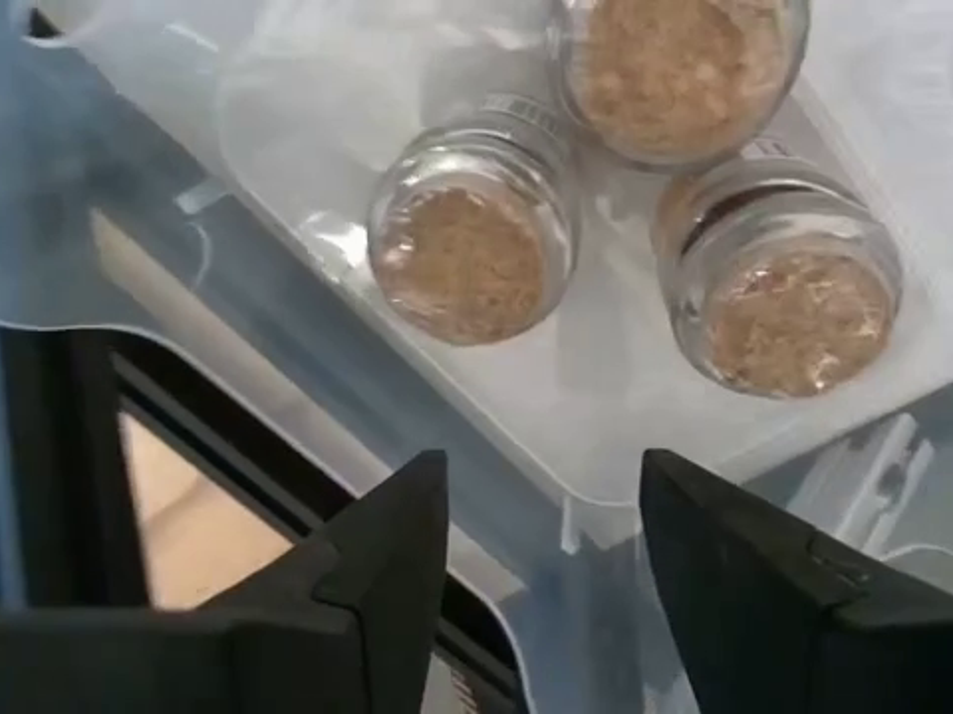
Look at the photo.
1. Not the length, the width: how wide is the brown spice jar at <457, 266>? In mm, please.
30
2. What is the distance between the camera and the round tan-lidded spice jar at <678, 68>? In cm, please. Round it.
9
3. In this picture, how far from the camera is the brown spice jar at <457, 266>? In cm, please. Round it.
11
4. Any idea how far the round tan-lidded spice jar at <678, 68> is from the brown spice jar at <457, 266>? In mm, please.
46
